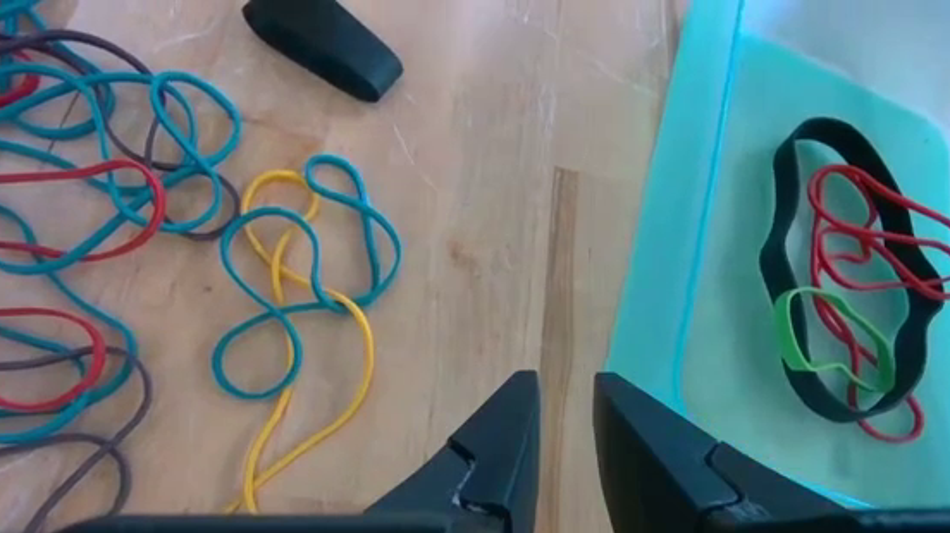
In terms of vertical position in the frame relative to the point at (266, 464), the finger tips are further up.
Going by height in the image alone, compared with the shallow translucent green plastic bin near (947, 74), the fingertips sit lower.
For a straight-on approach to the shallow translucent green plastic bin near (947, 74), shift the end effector 210 mm to the right and 67 mm up.
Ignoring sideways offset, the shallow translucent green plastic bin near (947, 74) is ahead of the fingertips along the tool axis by 219 mm.
